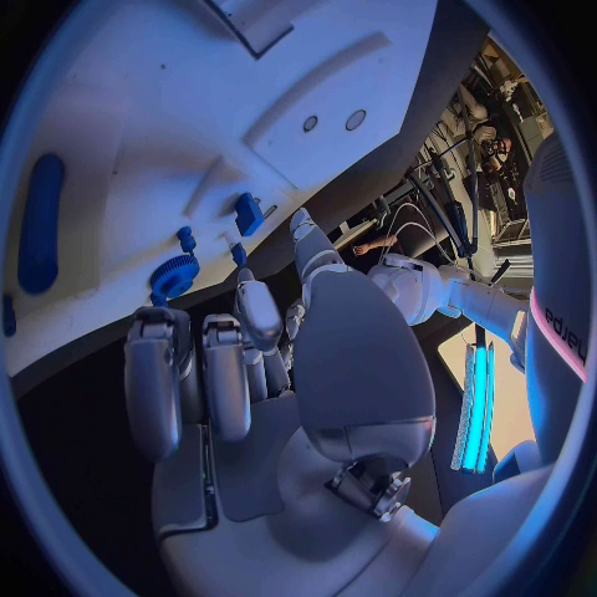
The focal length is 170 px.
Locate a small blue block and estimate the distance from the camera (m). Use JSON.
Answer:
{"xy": [248, 213], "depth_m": 0.130}

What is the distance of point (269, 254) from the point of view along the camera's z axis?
1.300 feet

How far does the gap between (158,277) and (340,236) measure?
1.623 m

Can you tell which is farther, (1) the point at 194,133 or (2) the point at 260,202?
(2) the point at 260,202

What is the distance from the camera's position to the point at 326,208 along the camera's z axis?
33.1 centimetres

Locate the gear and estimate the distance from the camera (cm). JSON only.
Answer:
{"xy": [174, 276], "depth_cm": 15.6}

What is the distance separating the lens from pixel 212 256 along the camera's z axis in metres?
0.212

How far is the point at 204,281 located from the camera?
0.889ft

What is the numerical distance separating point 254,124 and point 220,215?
73 millimetres

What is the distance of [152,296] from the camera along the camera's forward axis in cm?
16.7

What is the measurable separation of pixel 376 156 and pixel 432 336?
273.0 centimetres

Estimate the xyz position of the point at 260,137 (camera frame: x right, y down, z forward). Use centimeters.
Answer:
(-2.1, -8.3, 8.7)

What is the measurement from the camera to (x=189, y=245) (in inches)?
5.00

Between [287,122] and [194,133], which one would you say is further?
[287,122]

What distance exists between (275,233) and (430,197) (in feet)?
1.884

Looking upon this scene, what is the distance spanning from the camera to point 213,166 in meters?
0.091

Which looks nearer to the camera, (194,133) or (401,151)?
(194,133)

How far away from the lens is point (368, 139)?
149 mm

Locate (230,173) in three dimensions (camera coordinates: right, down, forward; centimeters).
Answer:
(-4.4, -7.0, 10.0)
